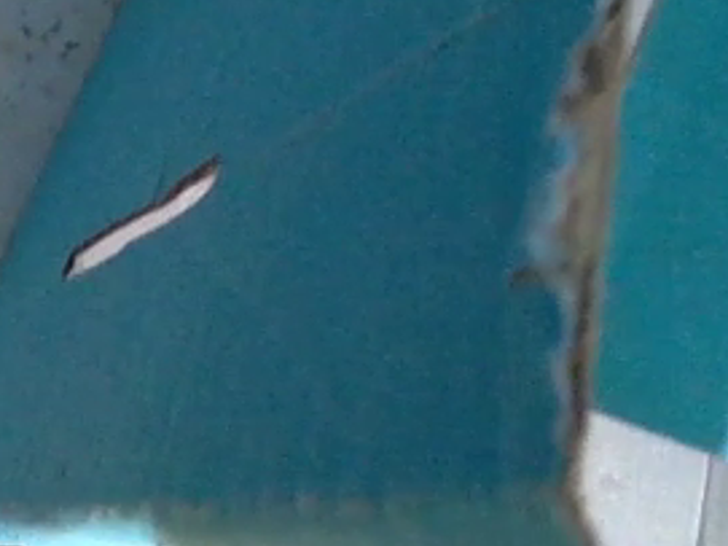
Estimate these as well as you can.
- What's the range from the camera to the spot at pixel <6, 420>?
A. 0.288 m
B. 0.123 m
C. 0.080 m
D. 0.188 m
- B.
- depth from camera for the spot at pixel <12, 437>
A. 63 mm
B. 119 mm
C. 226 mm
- B.
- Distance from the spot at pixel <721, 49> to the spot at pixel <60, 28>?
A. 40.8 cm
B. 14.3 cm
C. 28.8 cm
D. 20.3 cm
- B.
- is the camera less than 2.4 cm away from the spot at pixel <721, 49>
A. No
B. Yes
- A.
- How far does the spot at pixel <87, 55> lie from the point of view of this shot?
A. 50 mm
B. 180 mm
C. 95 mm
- B.
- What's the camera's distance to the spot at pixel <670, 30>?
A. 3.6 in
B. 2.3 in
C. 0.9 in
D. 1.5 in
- B.
